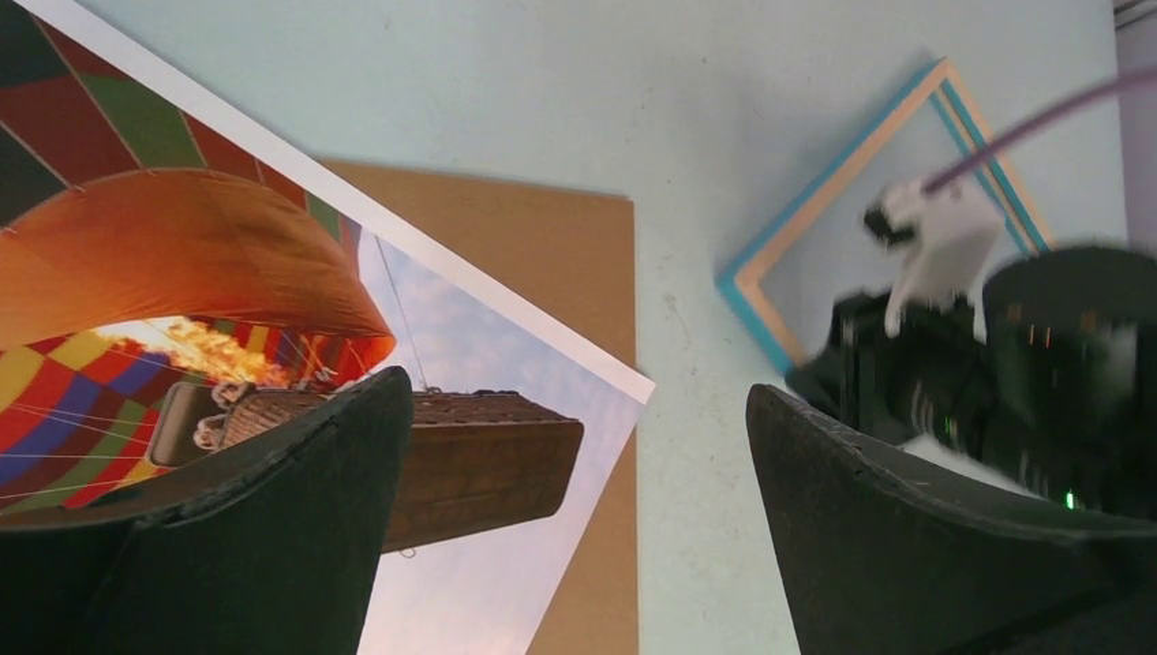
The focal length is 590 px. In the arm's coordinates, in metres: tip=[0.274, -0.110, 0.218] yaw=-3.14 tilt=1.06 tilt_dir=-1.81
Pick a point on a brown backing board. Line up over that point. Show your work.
Brown backing board: pixel (547, 238)
Where the gripper would land: (436, 402)
Gap right in the picture ≈ 0.067 m
Gap up in the picture ≈ 0.104 m
Picture right, in the arm's axes = (cos(yaw), sin(yaw)) = (cos(-3.14), sin(-3.14)) = (-1.000, -0.002)
Picture up, in the arm's axes = (-sin(yaw), cos(yaw)) = (0.002, -1.000)
Move = gap right * picture right + gap up * picture up = 0.067 * (-1.000, -0.002) + 0.104 * (0.002, -1.000) = (-0.067, -0.104) m
New position = tip + move = (0.274, -0.110) + (-0.067, -0.104) = (0.207, -0.214) m
Distance to move = sqrt((-0.067)^2 + (-0.104)^2) = 0.124 m
Lined up before the move (within 0.02 m)? 0.124 >= 0.02, so no
